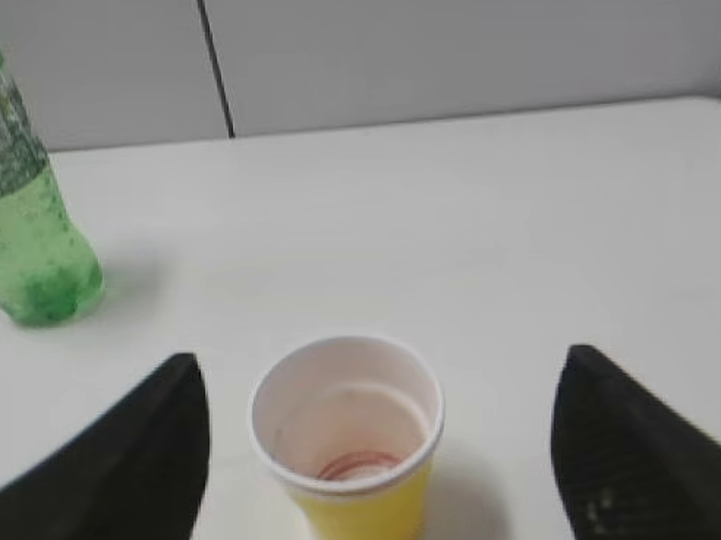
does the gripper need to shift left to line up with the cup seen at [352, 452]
yes
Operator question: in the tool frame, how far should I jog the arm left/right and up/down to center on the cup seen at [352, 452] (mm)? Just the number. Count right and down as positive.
-12, 130
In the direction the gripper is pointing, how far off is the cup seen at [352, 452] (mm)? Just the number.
149
